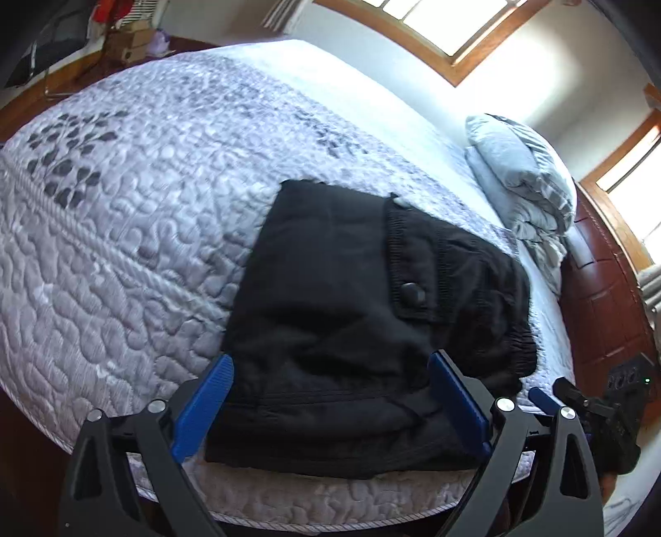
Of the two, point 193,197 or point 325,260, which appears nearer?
point 325,260

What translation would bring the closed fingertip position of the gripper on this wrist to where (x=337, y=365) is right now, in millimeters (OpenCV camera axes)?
(5, 17, 18)

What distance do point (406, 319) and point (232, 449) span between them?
0.470ft

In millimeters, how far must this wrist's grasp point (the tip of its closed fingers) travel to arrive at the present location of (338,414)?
44

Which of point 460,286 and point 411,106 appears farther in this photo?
point 411,106

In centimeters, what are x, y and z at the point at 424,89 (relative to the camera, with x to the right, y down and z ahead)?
(72.0, -147.3, 144.6)

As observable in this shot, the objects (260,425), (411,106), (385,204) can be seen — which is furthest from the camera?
(411,106)

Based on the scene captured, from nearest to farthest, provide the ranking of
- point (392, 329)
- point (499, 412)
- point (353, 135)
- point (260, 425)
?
point (499, 412), point (260, 425), point (392, 329), point (353, 135)

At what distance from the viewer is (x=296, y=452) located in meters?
0.127

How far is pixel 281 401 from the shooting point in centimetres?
13.1

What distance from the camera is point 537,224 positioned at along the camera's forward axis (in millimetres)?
921

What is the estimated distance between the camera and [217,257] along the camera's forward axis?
0.661ft

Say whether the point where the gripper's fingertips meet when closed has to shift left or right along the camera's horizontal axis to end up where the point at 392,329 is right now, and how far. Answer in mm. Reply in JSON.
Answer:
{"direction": "right", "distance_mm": 42}

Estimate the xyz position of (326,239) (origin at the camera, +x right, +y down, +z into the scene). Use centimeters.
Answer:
(-0.3, -3.0, 18.3)

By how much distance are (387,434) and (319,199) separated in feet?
0.606

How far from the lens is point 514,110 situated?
137.5 cm

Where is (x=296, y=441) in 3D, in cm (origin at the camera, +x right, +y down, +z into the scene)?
(-2.0, 9.3, 12.6)

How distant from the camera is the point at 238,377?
0.134 meters

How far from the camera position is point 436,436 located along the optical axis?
0.140 m

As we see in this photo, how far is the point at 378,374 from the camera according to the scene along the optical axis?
0.154m

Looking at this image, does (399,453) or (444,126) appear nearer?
(399,453)

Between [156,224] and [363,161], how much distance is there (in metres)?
0.414

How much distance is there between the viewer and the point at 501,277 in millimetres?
200

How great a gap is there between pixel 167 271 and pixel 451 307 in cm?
22.8

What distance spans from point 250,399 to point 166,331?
0.084 m

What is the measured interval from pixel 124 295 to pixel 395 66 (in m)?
2.106

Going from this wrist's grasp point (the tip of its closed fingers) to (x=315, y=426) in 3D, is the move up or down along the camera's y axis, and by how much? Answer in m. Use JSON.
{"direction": "down", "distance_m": 0.049}
